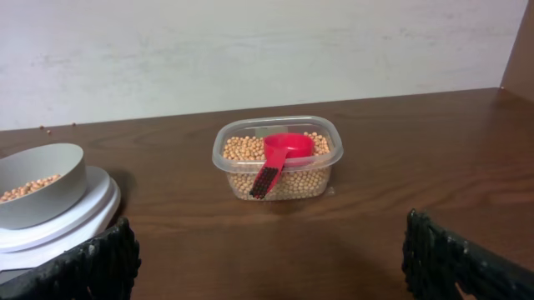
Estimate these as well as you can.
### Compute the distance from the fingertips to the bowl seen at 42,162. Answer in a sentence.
The gap between the jaw tips and the bowl seen at 42,162 is about 15.2 inches.

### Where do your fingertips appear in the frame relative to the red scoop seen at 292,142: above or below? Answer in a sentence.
The fingertips appear below the red scoop seen at 292,142 in the frame.

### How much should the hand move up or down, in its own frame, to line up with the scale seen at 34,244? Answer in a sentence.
For the arm to point straight at the scale seen at 34,244, its up/down shift in the gripper's frame is 5.3 inches down.

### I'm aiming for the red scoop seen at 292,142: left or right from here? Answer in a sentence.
To reach the red scoop seen at 292,142, the hand has to go right.

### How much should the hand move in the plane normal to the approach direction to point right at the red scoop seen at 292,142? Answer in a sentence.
Aligning the claw with the red scoop seen at 292,142 in the end effector's frame takes 1.4 inches to the right and 2.7 inches down.

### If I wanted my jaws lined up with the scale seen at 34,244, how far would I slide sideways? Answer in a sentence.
To be in line with the scale seen at 34,244, the fingertips should slide 9.4 inches to the left.

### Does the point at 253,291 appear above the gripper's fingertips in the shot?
No.

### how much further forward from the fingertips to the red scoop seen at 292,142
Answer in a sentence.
Projected onto the approach axis, the distance from the fingertips to the red scoop seen at 292,142 comes to 10.0 inches.

